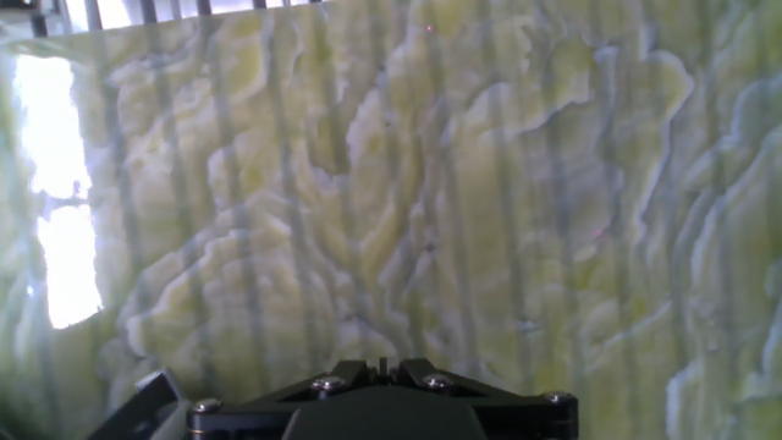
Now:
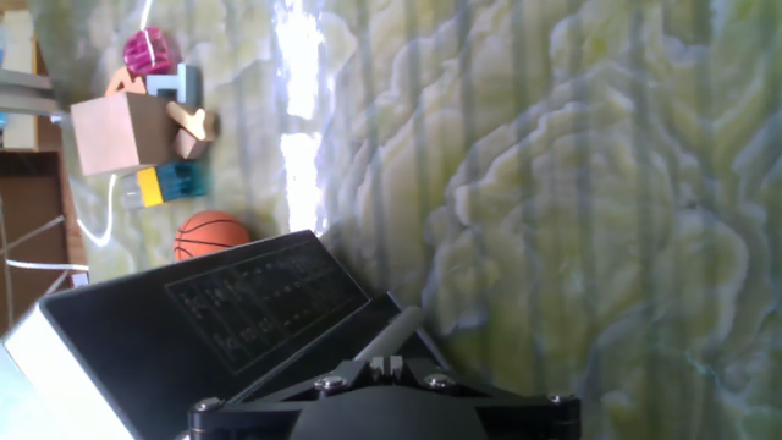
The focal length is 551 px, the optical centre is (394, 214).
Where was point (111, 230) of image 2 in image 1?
out of view
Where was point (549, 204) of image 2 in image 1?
[223, 328]
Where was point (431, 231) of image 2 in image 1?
[105, 365]
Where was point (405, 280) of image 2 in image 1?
[81, 420]
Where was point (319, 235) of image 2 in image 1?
out of view
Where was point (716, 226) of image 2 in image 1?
[370, 334]
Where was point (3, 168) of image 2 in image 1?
out of view
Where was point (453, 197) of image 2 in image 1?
[126, 328]
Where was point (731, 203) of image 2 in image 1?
[380, 313]
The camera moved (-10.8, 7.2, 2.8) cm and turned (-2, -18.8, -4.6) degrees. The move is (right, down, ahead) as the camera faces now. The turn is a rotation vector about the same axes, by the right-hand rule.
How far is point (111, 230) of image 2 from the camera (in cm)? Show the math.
In image 1: out of view, so can't triangulate
Depth by eye ~ 53.3 cm
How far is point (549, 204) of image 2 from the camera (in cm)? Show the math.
In image 1: (223, 328)
Lens distortion: small
With the camera's turn undone = (223, 328) rotated by (2, 18.8, 4.6) degrees = (402, 297)
Parallax in x = 402 - 549 = -147 px
Pixels from centre = 402 - 394 = 8 px
Depth = (focal length * move right - pixels from centre * move ahead) / parallax = (551 * (-10.8) - 8 * 2.8) / (-147) = (-5950.8 - 22.4) / (-147) = -5973.2 / (-147) = 40.6 cm
